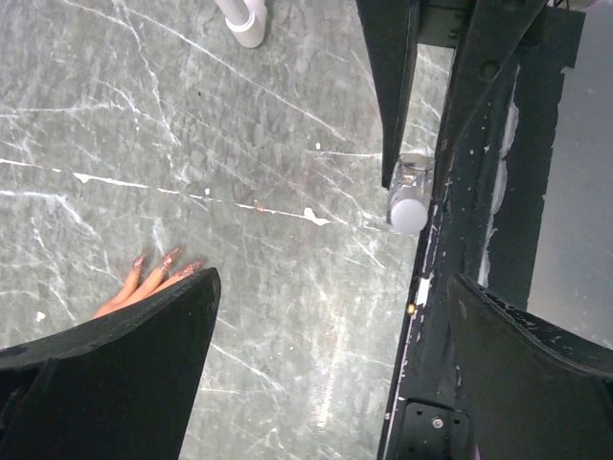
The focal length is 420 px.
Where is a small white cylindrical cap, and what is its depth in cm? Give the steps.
Pixel: (409, 211)
Edges: (390, 211), (427, 211)
Span in pixels = 427 - 390 = 37 px
Physical span ≈ 1.6 cm
Depth = focal length · physical span / span in pixels = 420 · 1.6 / 37 = 18.2 cm
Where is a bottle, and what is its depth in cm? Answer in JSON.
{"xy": [412, 181], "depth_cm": 20.1}
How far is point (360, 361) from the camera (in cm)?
46.2
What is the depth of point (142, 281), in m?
0.490
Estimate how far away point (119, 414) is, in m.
0.085
